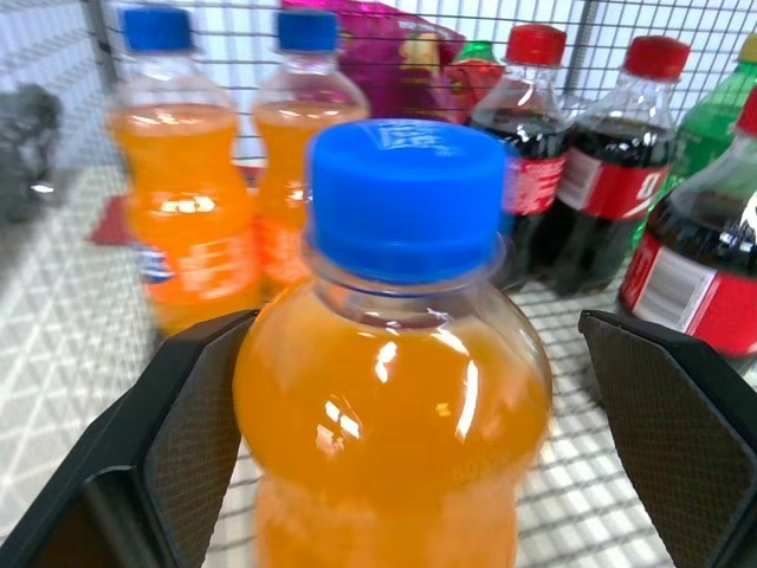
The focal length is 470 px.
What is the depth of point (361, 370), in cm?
7.0
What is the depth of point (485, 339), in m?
0.075
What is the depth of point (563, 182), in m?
0.288
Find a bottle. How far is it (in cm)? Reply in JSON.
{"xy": [392, 392], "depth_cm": 7.0}
